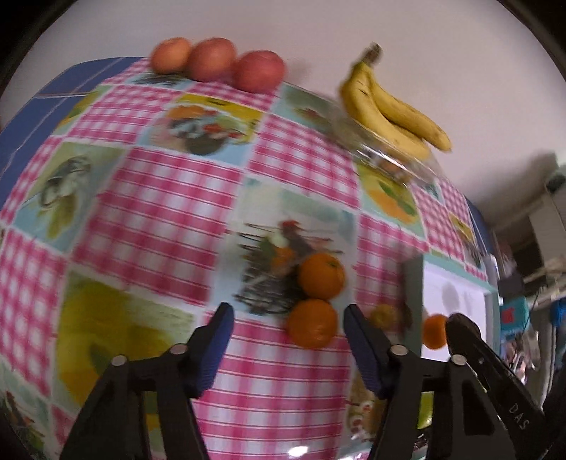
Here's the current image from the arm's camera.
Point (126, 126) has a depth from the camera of 0.163 m.
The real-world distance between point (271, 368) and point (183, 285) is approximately 0.087 m.
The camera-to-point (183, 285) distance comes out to 0.141 m.
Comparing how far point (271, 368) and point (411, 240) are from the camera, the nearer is point (271, 368).
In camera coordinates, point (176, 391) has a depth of 0.048 m.
